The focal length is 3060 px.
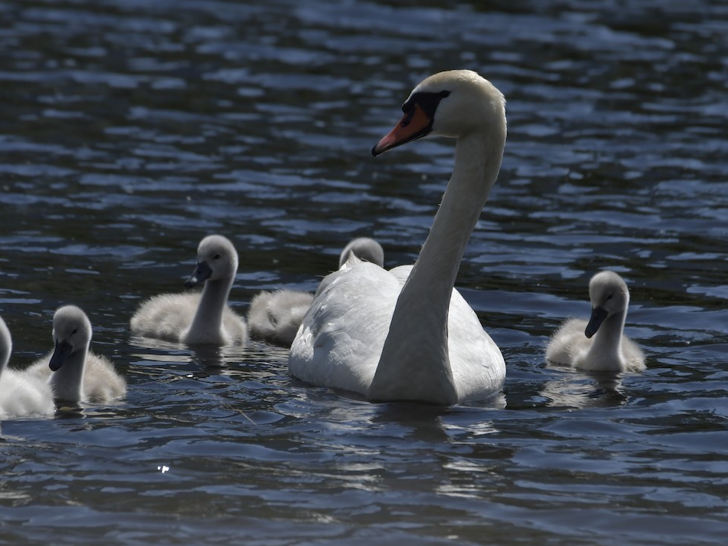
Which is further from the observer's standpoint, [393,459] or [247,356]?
[247,356]

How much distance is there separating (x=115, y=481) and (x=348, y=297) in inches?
207

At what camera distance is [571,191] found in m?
31.2

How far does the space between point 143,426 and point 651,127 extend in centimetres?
2020

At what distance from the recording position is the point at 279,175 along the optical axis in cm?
3172

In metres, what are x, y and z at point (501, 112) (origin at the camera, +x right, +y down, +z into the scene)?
(0.81, -0.95, 18.06)

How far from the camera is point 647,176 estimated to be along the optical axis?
32436mm

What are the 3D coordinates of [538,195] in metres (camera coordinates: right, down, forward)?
(1.77, -0.78, 31.00)

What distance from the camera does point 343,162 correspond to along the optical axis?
33.3 meters

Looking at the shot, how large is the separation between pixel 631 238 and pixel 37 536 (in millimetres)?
14634

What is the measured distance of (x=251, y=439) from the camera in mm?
16654

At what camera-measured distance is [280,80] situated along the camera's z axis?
4029 centimetres

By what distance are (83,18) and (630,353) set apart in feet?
88.7

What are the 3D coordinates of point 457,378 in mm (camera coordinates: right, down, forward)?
(565, 637, 18481)

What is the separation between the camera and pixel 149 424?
17124mm

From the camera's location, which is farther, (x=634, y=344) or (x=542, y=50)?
(x=542, y=50)

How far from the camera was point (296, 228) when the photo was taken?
28.0 metres

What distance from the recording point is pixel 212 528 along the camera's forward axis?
45.7 ft

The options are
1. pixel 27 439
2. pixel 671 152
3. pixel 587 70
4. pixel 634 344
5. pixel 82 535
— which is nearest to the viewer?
pixel 82 535

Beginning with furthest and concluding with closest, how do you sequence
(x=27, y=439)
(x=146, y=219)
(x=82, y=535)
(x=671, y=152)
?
(x=671, y=152), (x=146, y=219), (x=27, y=439), (x=82, y=535)

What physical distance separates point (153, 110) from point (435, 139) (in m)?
3.54

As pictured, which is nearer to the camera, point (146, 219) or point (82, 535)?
point (82, 535)

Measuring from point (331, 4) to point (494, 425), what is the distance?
32.9 metres
